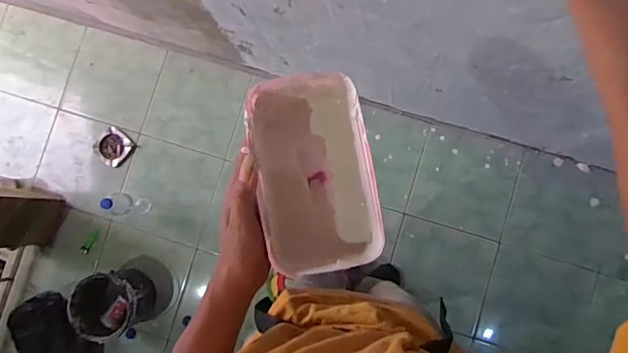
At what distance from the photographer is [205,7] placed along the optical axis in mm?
1129

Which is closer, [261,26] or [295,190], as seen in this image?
[295,190]

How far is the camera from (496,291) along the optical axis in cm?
140.1

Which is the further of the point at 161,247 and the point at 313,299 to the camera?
the point at 161,247

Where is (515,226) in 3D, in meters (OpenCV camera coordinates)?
(0.604, 0.149, 1.410)

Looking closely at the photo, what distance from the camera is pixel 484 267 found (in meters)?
1.35

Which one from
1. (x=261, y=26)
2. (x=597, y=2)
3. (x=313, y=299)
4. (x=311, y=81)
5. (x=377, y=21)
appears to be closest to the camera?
(x=597, y=2)

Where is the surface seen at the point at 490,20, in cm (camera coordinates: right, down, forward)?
(29.0, -25.7, 77.5)

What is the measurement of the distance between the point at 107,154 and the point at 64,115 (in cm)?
22.1

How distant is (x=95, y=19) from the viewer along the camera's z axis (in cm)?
147.0

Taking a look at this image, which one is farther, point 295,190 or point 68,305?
point 68,305

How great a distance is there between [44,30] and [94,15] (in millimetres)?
297

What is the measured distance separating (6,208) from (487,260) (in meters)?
1.36

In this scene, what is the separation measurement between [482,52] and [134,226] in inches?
44.63

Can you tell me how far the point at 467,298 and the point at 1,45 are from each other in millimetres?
1714

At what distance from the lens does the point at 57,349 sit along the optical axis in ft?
4.60

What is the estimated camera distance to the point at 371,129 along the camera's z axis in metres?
1.50

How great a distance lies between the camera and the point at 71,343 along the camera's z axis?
140.9 cm

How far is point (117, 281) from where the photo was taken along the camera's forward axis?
132.7 centimetres

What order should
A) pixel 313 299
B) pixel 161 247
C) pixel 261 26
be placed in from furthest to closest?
pixel 161 247, pixel 261 26, pixel 313 299

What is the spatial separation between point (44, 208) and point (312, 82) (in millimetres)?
1308

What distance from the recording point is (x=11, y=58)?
1601mm

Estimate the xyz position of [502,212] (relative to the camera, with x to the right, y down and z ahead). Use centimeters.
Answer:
(56.9, 10.8, 142.0)
